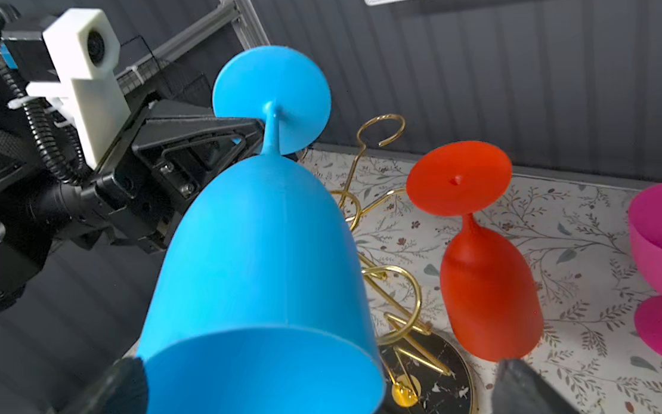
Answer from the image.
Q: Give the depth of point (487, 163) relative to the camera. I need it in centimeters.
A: Around 30 centimeters.
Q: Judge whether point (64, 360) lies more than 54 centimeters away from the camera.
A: Yes.
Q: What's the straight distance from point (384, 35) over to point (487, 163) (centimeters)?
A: Around 49 centimeters.
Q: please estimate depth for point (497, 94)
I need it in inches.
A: Around 26 inches.
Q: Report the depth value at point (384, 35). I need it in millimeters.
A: Around 711 millimeters.
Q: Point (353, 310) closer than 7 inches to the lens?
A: Yes.
